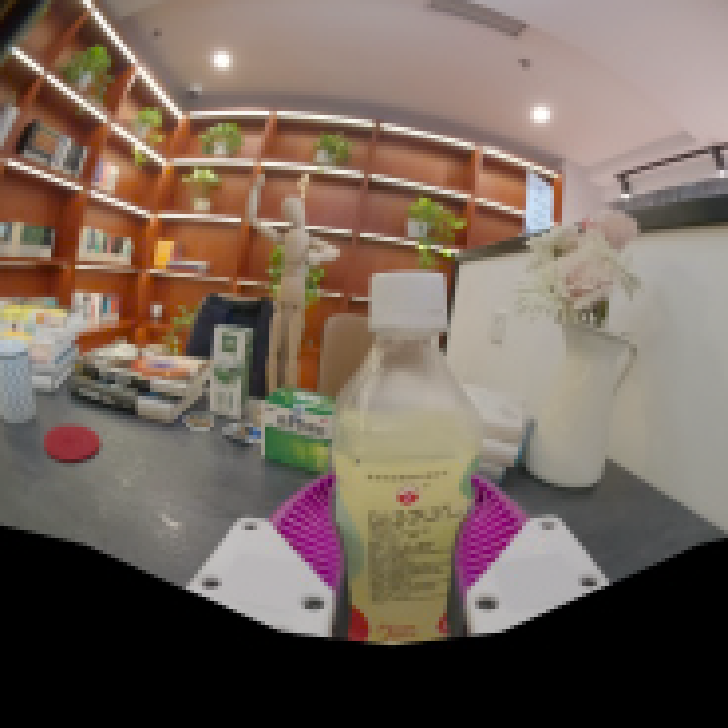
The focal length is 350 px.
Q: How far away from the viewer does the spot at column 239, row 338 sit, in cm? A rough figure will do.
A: 46
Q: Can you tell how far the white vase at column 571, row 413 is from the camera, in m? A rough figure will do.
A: 0.37
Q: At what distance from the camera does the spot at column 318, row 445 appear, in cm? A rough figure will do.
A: 37
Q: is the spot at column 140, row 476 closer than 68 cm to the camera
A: yes
